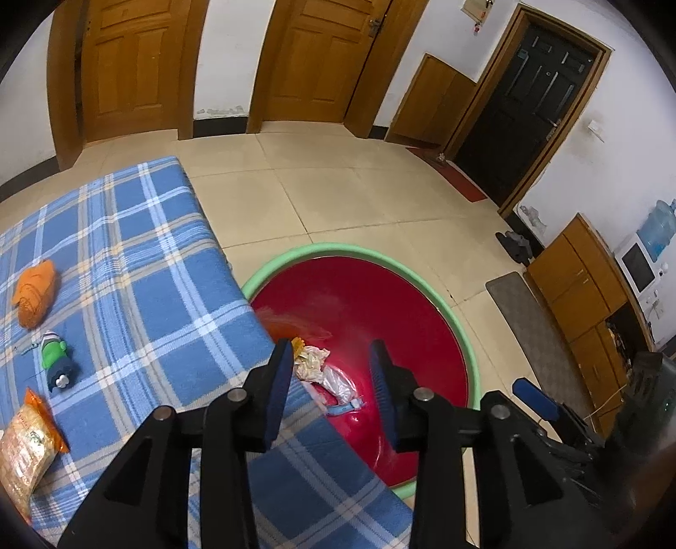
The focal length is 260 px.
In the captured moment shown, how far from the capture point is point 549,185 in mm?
1415

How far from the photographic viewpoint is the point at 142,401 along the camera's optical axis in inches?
4.46

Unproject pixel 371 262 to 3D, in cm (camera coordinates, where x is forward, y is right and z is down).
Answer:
(27.7, 3.9, -1.8)

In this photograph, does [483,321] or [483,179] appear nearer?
[483,321]

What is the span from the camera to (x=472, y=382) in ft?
0.705

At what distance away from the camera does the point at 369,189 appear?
138.7cm

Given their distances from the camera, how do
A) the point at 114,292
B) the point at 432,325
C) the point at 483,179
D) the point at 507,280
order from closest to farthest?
the point at 114,292 → the point at 432,325 → the point at 507,280 → the point at 483,179

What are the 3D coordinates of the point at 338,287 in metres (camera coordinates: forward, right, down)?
(0.304, 0.004, 0.010)

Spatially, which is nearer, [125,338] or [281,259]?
[125,338]

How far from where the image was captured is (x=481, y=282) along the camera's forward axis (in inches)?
47.41

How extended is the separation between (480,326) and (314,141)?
149.4cm

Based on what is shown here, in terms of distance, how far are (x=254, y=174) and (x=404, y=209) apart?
0.823 metres

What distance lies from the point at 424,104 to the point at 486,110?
2.305 ft

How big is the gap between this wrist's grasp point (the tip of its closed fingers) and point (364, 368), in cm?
30.7

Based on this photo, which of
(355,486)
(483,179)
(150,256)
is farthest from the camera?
(483,179)

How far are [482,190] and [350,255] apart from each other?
8.004 ft

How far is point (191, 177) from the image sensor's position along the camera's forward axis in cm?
105.6

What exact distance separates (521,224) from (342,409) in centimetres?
215.2

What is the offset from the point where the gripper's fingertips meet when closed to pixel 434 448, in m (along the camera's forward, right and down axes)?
(-0.078, 0.026, 0.009)

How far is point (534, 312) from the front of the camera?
1214 millimetres

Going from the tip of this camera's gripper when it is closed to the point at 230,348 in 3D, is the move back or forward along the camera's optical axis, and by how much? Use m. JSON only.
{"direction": "forward", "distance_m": 0.023}

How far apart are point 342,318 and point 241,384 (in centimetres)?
22.6

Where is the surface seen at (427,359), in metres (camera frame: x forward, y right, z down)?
(0.287, 0.111, 0.096)

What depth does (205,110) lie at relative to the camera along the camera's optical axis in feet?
3.818

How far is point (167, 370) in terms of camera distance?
5.15 inches

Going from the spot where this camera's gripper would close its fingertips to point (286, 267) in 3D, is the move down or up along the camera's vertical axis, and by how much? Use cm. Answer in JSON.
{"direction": "up", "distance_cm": 4.6}
